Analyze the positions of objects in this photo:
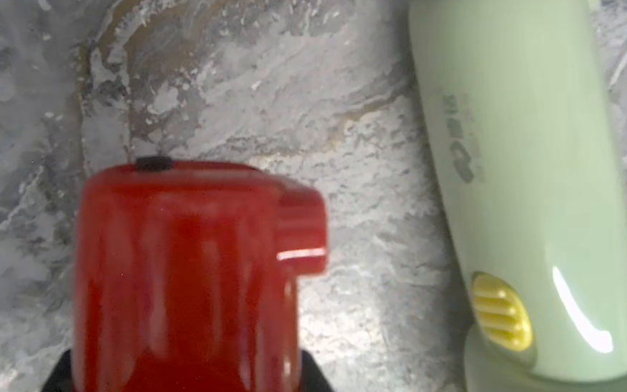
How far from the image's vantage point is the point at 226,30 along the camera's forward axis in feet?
0.387

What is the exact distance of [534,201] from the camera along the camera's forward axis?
12.4 cm

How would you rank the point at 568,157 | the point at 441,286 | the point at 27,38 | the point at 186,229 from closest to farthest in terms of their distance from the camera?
the point at 186,229 < the point at 27,38 < the point at 568,157 < the point at 441,286

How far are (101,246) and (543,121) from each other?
0.322 ft

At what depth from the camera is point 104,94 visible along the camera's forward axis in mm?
110

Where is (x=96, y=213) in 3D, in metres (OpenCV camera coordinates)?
(-0.032, 0.003, 0.067)

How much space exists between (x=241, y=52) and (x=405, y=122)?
0.165 ft

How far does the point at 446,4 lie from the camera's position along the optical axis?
11.3 centimetres

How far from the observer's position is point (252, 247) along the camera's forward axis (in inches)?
2.81

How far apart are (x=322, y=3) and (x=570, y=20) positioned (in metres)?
0.054

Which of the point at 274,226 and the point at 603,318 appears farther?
the point at 603,318

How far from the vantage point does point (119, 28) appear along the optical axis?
108 millimetres

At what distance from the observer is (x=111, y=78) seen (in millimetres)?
110

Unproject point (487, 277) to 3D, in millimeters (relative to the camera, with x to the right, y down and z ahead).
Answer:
(39, 16, 133)

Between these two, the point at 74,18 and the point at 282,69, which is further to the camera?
the point at 282,69

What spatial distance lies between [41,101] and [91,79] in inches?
0.53

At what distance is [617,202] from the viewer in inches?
5.23

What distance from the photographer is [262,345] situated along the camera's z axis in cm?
7.3

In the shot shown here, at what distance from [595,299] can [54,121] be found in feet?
0.429

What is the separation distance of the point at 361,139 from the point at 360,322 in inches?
1.96

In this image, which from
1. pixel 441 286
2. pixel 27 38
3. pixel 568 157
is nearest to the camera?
pixel 27 38

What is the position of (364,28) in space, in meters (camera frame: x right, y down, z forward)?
(0.013, -0.043, 0.132)

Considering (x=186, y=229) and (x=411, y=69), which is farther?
(x=411, y=69)
